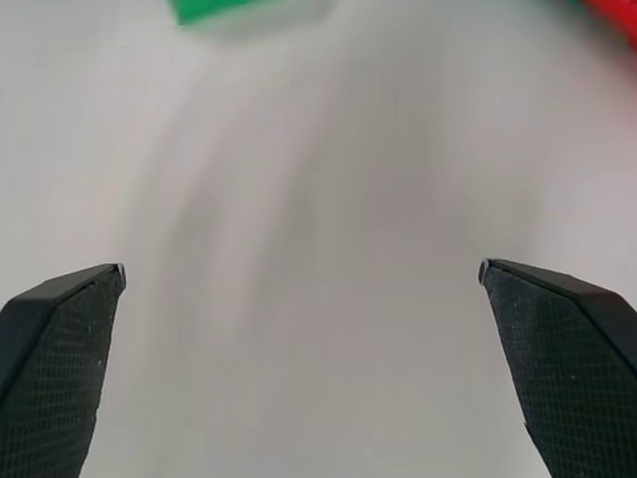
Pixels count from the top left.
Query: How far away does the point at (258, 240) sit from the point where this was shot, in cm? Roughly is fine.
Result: 18 cm.
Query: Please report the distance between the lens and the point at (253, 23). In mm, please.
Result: 225 mm.
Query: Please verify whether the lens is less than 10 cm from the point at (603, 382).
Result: Yes.
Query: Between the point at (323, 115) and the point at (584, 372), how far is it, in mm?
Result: 147 mm.
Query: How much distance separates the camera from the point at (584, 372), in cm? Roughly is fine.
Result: 7 cm.
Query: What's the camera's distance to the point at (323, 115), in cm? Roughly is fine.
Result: 20 cm.
